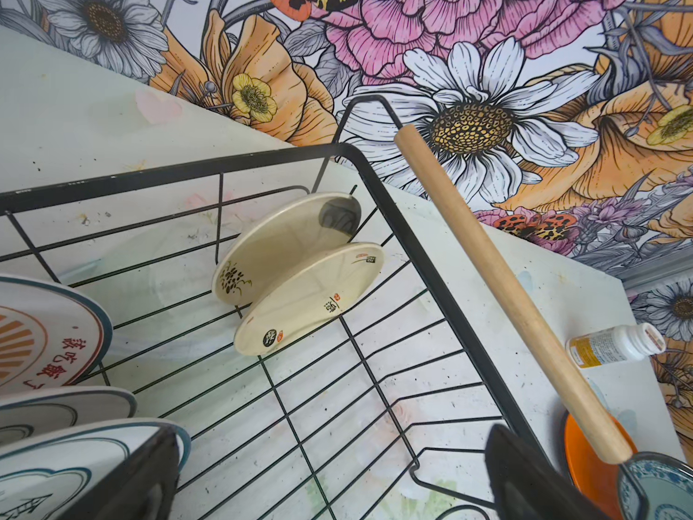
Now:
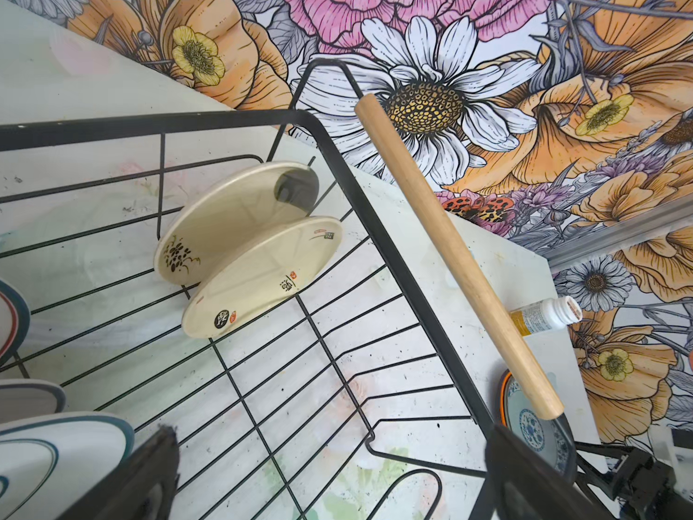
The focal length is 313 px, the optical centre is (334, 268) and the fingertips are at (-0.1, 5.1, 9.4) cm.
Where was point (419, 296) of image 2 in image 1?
[462, 320]
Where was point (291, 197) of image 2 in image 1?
[335, 223]
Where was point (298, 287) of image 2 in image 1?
[342, 309]
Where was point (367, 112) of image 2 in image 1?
[405, 142]
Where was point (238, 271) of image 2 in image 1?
[285, 293]
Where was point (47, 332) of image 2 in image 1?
[125, 345]
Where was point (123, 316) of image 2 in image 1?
[185, 332]
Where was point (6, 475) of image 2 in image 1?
[89, 468]
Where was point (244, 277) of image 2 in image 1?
[290, 299]
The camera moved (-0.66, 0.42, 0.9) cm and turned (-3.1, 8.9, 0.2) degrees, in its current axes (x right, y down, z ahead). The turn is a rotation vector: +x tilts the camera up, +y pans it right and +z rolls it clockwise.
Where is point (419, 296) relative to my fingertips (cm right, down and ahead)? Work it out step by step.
Same point in image 1: (462, 320)
Lens distortion: small
Corrected for the turn = (462, 320) rotated by (3.1, -8.9, -0.2) degrees = (408, 300)
Shift in x = 408 - 419 = -11 px
Pixels from centre = 408 - 334 = 74 px
Depth = (focal length * move right - pixels from centre * move ahead) / shift = (313 * (-0.66) - 74 * 0.9) / (-11) = (-206.58 - 66.6) / (-11) = -273.18 / (-11) = 24.8 cm
Right of the camera = (x - centre x) * depth / focal length = (419 - 334) * 24.8 / 313 = 6.7 cm
Down from the camera = (y - centre y) * depth / focal length = (296 - 268) * 24.8 / 313 = 2.2 cm
From the fingertips = (right, down, depth) - fingertips = (6.7, 2.2, 24.8) - (-0.1, 5.1, 9.4) = (6.8, -2.9, 15.4) cm
Is that point where the fingertips would close? no
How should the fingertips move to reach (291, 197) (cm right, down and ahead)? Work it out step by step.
Same point in image 1: (335, 223)
Lens distortion: small
Corrected for the turn = (335, 223) rotated by (3.1, -8.9, -0.2) degrees = (286, 205)
Shift in y = 205 - 197 = 8 px, too small to triangulate
Depth: about 26.7 cm
Right of the camera: about -3.6 cm
Down from the camera: about -5.6 cm
From the fingertips = (right, down, depth) - fingertips = (-3.6, -5.6, 26.7) - (-0.1, 5.1, 9.4) = (-3.5, -10.7, 17.3) cm
Is that point where the fingertips would close? no
